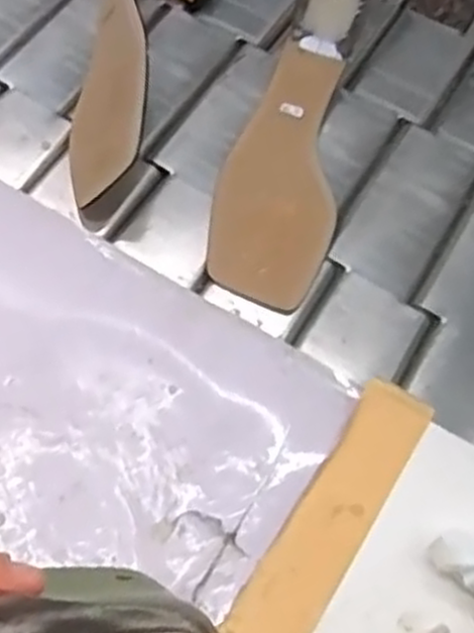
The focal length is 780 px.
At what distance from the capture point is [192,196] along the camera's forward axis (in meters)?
0.49

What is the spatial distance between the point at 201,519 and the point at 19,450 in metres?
0.09

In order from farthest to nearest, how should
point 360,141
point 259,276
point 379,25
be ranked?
point 379,25 > point 360,141 > point 259,276

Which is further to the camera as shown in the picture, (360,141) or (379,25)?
(379,25)

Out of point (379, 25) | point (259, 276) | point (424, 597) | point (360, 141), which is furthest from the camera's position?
point (379, 25)

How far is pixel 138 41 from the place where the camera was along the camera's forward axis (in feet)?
1.61

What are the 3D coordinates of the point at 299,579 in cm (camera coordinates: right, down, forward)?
(2.7, 11.4, 34.8)

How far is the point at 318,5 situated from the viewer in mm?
495

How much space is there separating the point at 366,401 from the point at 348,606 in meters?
0.09

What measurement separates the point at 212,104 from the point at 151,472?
265 millimetres

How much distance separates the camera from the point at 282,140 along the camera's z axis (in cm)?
50.2

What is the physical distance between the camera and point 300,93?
1.672 ft

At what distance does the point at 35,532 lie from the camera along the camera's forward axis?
356mm

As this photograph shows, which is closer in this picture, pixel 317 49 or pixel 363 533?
pixel 363 533

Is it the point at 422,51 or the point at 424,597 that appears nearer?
the point at 424,597

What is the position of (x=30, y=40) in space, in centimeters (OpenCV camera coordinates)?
(-14.4, -19.2, 53.1)

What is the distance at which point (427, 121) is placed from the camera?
0.53 m

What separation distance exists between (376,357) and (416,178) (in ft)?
0.43

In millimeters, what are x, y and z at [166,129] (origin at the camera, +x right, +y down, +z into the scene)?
(-46, -124, 510)

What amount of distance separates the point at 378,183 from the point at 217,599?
0.28 m

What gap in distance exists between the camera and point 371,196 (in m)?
0.50

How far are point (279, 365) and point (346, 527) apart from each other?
0.09m

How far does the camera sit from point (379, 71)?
55.2cm
